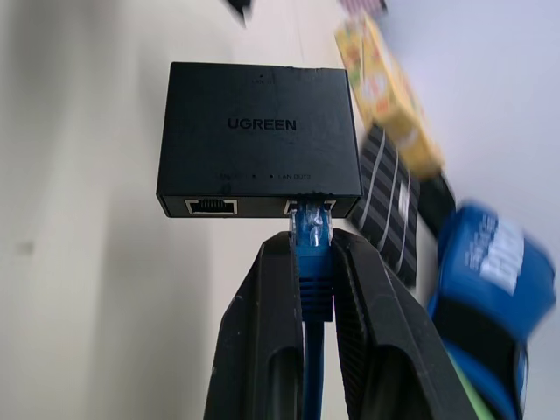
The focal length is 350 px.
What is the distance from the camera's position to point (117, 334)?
15.0 cm

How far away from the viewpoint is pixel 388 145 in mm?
483

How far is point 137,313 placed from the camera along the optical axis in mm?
159

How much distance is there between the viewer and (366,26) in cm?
51.2

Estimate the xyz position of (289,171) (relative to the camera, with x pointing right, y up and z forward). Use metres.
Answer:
(0.004, 0.011, 0.098)

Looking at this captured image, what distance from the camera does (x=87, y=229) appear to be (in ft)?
0.519

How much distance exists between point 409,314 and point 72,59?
0.689 ft

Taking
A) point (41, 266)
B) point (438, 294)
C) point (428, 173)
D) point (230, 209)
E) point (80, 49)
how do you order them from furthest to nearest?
point (428, 173)
point (438, 294)
point (80, 49)
point (41, 266)
point (230, 209)

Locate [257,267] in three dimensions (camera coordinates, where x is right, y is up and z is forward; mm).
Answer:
(-4, -13, 80)

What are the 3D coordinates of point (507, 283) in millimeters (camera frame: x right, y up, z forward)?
(260, -83, 382)

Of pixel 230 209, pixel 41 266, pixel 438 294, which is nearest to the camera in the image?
pixel 230 209

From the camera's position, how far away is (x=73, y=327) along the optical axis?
140mm

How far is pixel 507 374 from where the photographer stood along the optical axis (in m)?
0.333

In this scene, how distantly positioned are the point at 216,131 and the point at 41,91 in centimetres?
12.6

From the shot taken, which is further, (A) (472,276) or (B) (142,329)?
(A) (472,276)

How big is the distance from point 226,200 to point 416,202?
0.439 metres

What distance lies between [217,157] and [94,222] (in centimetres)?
9.7

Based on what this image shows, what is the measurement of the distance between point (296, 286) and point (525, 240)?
1.495 ft

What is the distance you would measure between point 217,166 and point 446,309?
351 mm

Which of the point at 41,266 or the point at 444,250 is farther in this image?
the point at 444,250

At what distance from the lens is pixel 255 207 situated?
0.337 feet

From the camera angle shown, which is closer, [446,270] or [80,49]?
[80,49]

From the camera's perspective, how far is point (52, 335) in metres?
0.134
